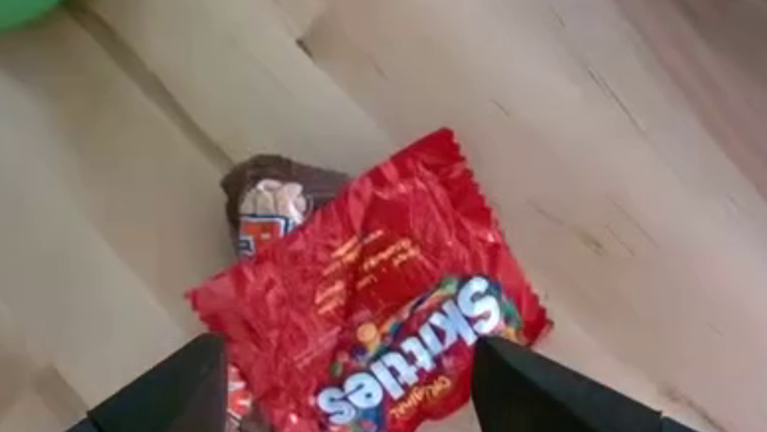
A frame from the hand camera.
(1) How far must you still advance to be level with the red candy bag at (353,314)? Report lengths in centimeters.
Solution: 6
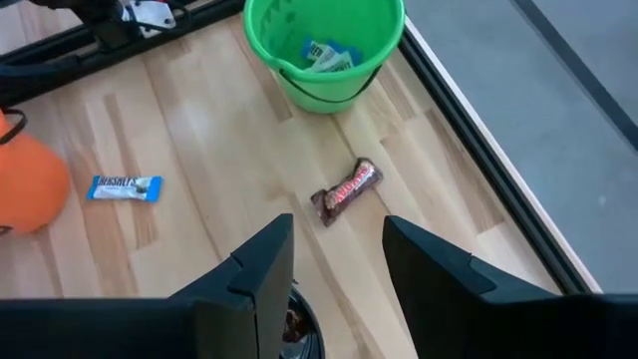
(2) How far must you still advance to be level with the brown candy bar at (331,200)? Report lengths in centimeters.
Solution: 26
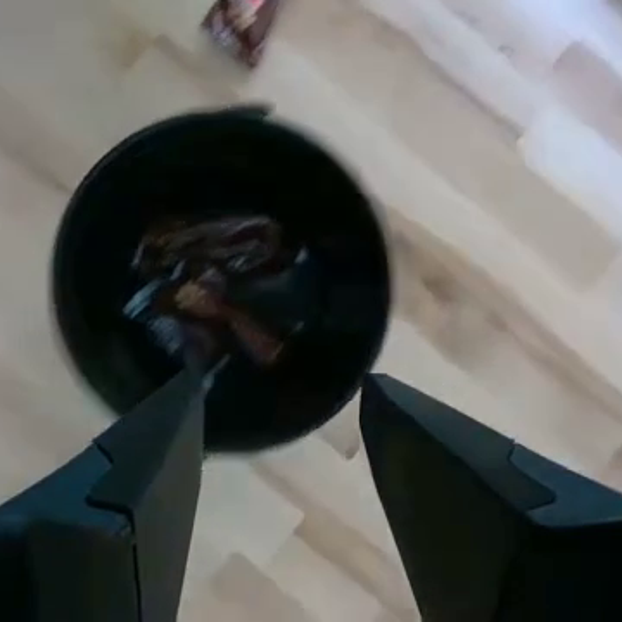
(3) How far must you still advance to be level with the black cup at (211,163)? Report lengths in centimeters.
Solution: 19
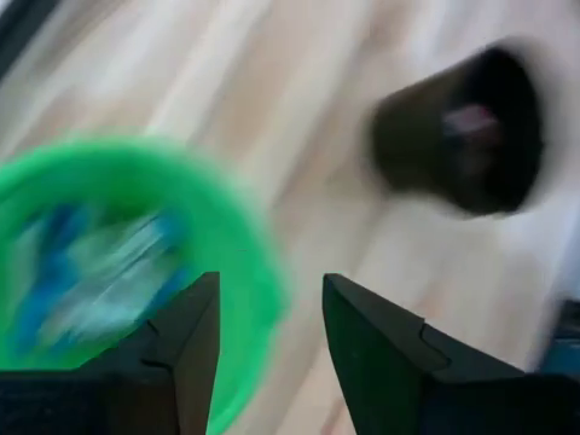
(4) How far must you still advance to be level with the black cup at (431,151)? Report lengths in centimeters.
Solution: 22
